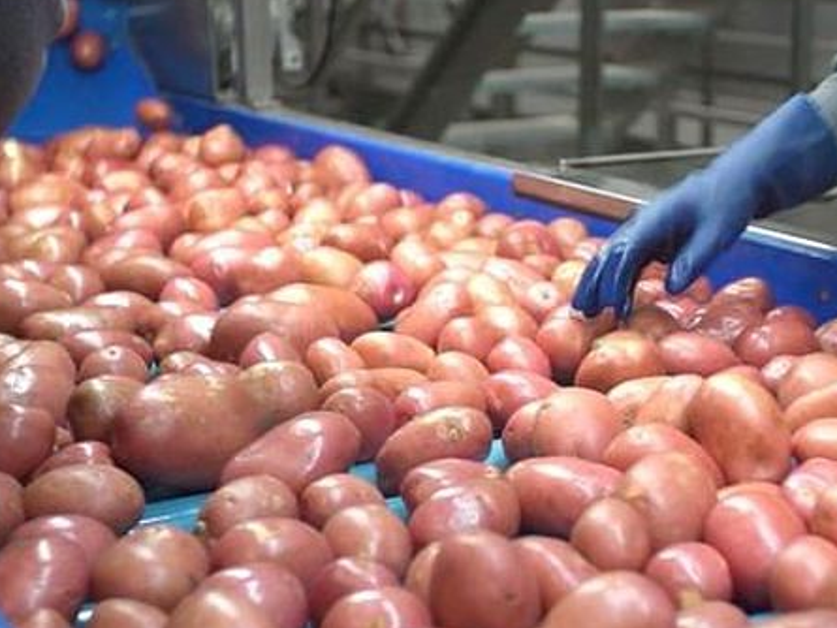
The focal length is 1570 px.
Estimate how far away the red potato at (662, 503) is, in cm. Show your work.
Endpoints: (637, 460), (699, 538)
True size ≈ 7.2 cm
Apparent size = √((699 - 637)² + (538 - 460)²) = 100 px
Distance from the camera = focal length · true size / apparent size = 1570 · 7.2 / 100 = 113.0 cm
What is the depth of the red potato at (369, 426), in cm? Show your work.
Endpoints: (330, 394), (374, 458)
True size ≈ 6.9 cm
Apparent size = √((374 - 330)² + (458 - 394)²) = 78 px
Distance from the camera = focal length · true size / apparent size = 1570 · 6.9 / 78 = 138.9 cm
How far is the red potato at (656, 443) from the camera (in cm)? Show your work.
Endpoints: (604, 453), (720, 471)
True size ≈ 9.3 cm
Apparent size = √((720 - 604)² + (471 - 453)²) = 117 px
Distance from the camera = focal length · true size / apparent size = 1570 · 9.3 / 117 = 124.8 cm
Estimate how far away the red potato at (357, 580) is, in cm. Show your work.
Endpoints: (311, 614), (396, 575)
True size ≈ 6.2 cm
Apparent size = √((396 - 311)² + (614 - 575)²) = 94 px
Distance from the camera = focal length · true size / apparent size = 1570 · 6.2 / 94 = 103.6 cm
